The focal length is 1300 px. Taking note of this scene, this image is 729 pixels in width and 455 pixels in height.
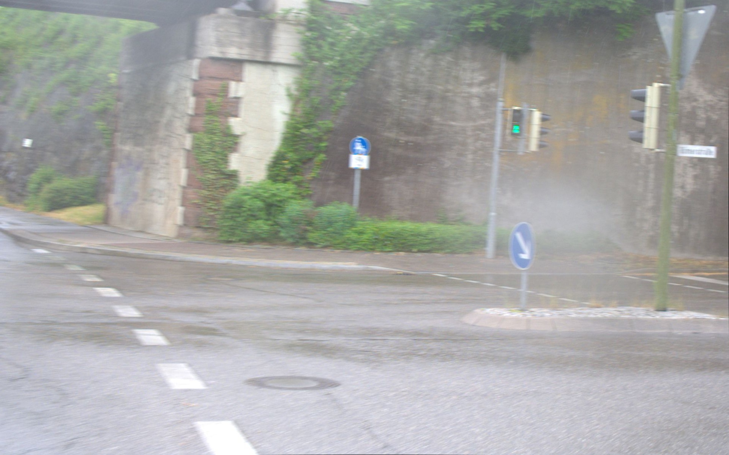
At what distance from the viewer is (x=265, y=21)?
31344 mm

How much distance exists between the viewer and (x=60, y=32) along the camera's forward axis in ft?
185

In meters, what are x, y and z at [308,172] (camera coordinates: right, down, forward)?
(-1.28, -1.20, 31.36)

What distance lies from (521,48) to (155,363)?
1881 centimetres

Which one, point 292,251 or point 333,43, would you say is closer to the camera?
point 292,251

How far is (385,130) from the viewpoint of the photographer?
30.8 m

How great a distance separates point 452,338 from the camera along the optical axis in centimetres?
1484

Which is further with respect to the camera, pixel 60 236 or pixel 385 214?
pixel 60 236

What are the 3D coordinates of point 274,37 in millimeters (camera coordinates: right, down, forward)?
(-2116, -4449, 31412)

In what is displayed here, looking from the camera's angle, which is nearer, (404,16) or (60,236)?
(404,16)

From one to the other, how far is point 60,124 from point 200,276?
28666 mm

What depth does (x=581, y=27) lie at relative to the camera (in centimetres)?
2945

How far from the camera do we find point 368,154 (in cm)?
2836

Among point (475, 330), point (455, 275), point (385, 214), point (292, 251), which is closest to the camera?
point (475, 330)

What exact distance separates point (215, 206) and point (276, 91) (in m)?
3.17

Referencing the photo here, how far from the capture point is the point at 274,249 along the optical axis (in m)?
28.6

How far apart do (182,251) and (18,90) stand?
3401 cm

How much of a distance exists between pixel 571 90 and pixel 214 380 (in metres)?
19.8

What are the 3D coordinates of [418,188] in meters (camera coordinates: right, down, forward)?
(1.32, -0.79, 30.13)

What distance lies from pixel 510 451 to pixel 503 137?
21593mm

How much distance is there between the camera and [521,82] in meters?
29.5

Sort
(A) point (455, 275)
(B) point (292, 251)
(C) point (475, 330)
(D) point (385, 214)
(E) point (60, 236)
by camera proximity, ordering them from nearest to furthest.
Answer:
(C) point (475, 330) → (A) point (455, 275) → (B) point (292, 251) → (D) point (385, 214) → (E) point (60, 236)

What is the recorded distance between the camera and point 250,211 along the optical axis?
29.7m
